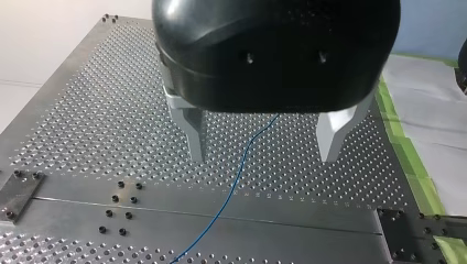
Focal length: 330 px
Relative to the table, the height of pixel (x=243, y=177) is 0 centimetres.
